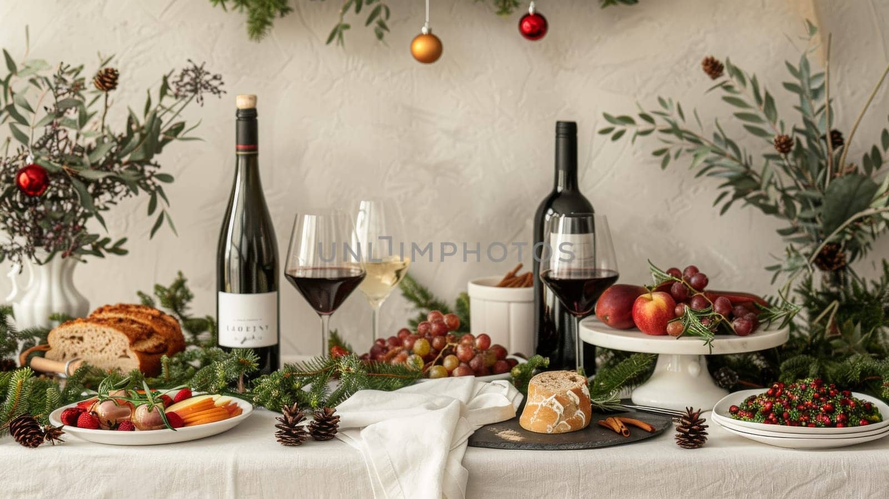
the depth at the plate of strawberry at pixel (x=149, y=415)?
about 126.9 centimeters
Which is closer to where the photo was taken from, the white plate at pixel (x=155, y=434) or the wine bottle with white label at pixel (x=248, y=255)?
the white plate
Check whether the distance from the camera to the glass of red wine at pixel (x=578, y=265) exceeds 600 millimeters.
yes
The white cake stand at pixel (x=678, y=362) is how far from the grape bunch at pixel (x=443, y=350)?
about 29.6 centimeters
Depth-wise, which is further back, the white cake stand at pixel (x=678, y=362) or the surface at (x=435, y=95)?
the surface at (x=435, y=95)
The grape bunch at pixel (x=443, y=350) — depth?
about 151.8 centimeters
